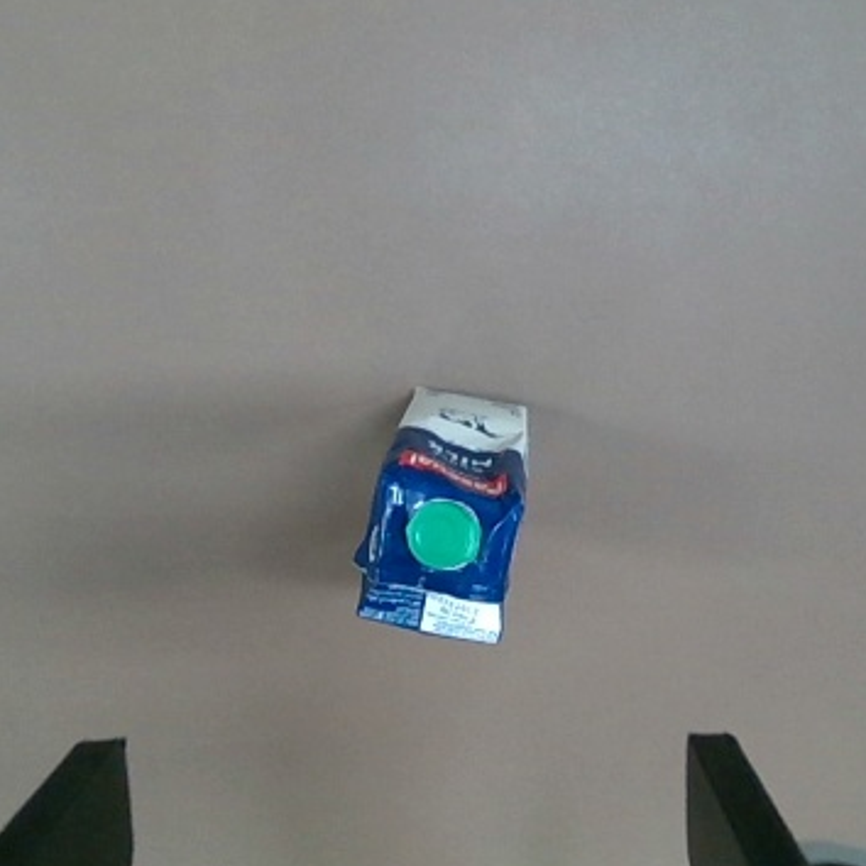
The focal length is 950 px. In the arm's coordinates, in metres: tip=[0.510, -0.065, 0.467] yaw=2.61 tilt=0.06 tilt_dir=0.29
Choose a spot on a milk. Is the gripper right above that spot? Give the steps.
Milk: at (446, 522)
Where the gripper would land: (475, 384)
Offset right in the picture: about -0.009 m
Offset up in the picture: about -0.036 m
Picture right, in the arm's axes = (cos(yaw), sin(yaw)) = (cos(2.61), sin(2.61)) = (-0.862, 0.507)
Picture up, in the arm's axes = (-sin(yaw), cos(yaw)) = (-0.507, -0.862)
Move = offset right * picture right + offset up * picture up = -0.009 * (-0.862, 0.507) + (-0.036) * (-0.507, -0.862) = (0.026, 0.026) m
New position = tip + move = (0.510, -0.065) + (0.026, 0.026) = (0.536, -0.039) m
Length of the move = sqrt(0.026^2 + 0.026^2) = 0.037 m
Lined up (within 0.02 m)? 0.037 >= 0.02, so no
